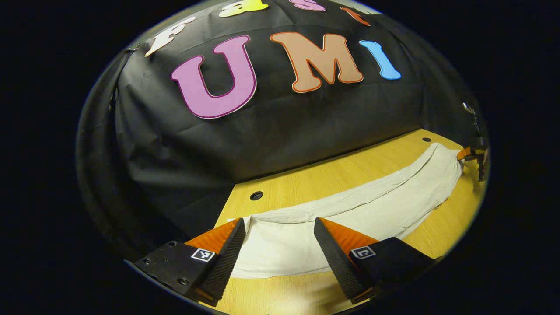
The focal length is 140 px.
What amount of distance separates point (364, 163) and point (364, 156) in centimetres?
5.8

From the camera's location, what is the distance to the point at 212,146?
455mm

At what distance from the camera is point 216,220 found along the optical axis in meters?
0.58

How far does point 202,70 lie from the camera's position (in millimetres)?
323

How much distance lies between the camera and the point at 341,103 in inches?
17.08

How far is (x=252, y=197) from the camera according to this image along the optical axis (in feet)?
1.56

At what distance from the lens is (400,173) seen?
291mm

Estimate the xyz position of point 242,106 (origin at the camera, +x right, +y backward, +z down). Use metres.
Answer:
(-0.120, -0.406, -0.193)

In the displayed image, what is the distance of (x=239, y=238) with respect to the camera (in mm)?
113

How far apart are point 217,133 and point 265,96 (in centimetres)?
21.1

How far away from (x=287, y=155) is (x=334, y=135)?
19.6 cm

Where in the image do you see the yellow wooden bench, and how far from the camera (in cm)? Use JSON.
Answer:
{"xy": [332, 175], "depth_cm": 44.6}

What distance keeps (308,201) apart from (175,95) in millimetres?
597

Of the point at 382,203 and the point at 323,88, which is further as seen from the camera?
the point at 323,88

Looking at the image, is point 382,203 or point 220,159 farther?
point 220,159

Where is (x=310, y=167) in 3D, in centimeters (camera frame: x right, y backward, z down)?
(12.0, -54.0, 3.1)

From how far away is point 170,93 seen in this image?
0.33 metres

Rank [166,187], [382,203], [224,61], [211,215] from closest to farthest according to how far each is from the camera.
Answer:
[382,203] < [224,61] < [166,187] < [211,215]
